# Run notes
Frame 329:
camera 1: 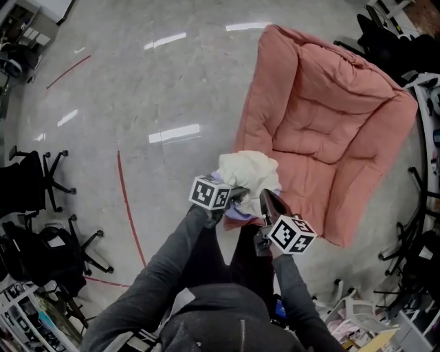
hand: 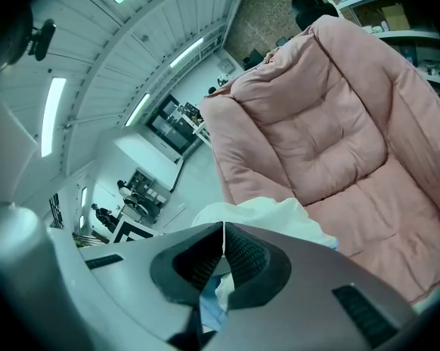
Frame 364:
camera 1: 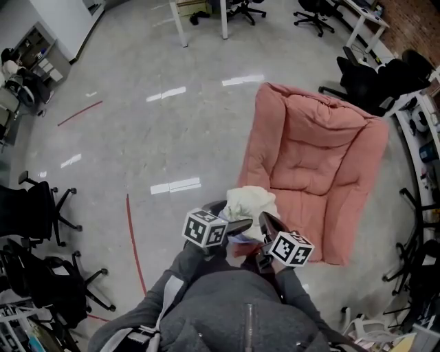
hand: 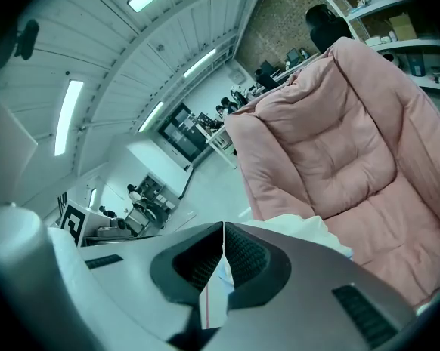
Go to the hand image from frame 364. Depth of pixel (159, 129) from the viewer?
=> About 13.6ft
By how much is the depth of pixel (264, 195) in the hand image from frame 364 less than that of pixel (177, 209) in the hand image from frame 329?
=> 7.4ft
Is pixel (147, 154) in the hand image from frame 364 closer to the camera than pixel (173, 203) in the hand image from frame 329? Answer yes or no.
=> No
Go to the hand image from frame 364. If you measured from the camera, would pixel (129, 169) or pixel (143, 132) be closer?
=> Pixel (129, 169)
